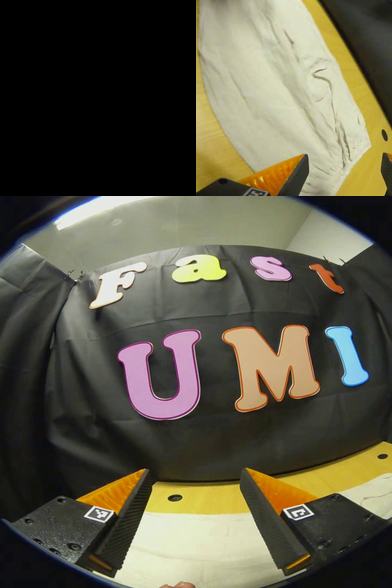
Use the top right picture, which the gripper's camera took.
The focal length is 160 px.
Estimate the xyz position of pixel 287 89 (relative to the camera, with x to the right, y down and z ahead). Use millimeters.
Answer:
(-12, -16, 276)

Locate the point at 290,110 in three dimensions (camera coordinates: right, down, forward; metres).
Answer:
(-0.006, 0.023, 0.257)

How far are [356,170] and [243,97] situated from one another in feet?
1.005

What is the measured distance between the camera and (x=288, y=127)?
237 millimetres

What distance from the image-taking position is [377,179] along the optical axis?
13.42 inches

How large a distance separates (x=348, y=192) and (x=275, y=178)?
0.248 metres

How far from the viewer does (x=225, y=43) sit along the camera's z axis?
222 mm

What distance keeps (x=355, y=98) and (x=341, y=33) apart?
45.4 cm

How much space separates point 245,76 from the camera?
9.05 inches

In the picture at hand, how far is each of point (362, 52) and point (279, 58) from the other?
0.520m

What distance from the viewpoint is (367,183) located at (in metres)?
0.305

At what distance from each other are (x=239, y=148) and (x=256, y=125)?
0.045 meters

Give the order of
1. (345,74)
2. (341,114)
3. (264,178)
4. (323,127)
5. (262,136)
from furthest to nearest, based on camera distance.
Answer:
(345,74), (341,114), (323,127), (262,136), (264,178)

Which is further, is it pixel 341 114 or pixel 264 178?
pixel 341 114

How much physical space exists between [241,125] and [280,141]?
0.062m

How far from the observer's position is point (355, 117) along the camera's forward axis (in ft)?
1.337

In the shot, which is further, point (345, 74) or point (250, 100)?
point (345, 74)

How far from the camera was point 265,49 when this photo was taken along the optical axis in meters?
0.279

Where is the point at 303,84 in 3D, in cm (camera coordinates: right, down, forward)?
(1.8, -2.9, 28.9)

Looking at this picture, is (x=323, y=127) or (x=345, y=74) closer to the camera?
(x=323, y=127)

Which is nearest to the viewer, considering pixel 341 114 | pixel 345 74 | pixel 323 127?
pixel 323 127

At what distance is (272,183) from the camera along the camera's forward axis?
3.88 inches

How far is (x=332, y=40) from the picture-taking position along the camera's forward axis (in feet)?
1.953
